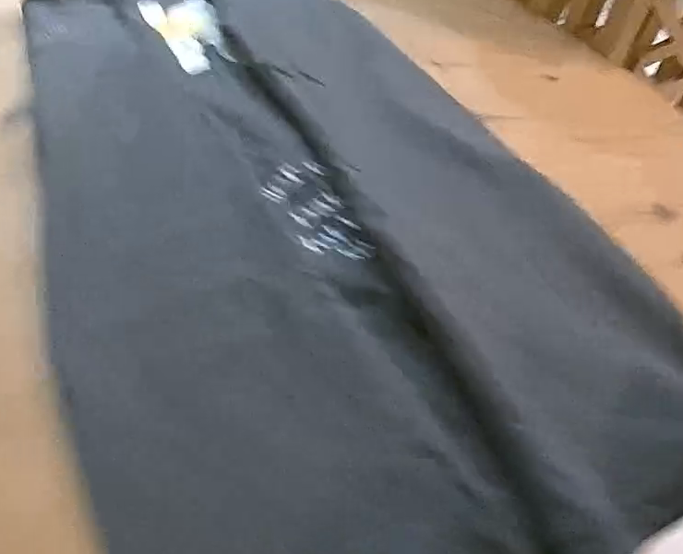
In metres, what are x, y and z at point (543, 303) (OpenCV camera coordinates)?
(0.078, 0.009, 0.212)

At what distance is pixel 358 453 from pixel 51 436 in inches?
3.97

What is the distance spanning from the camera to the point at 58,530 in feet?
0.462

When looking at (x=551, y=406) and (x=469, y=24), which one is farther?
(x=469, y=24)

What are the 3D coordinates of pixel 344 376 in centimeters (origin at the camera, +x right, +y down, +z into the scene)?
(0.1, 3.2, 18.2)

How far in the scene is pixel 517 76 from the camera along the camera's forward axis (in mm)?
418

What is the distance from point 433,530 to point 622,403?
8.6cm

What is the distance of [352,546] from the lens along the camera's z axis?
0.470 feet

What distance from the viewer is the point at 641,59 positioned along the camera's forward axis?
50.9 centimetres

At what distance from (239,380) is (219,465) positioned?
0.102ft

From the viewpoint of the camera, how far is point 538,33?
51.0cm

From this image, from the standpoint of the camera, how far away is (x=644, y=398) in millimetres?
181

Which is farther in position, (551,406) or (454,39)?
(454,39)

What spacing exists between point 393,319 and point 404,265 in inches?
0.95

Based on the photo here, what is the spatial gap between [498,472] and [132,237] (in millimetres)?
169

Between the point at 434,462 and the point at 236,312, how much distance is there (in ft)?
0.284

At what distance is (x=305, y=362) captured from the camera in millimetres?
186

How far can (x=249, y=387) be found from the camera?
0.586ft

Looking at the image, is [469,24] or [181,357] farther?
[469,24]

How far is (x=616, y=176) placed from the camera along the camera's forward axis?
0.327 m

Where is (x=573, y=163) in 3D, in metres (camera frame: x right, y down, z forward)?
(0.139, -0.076, 0.330)
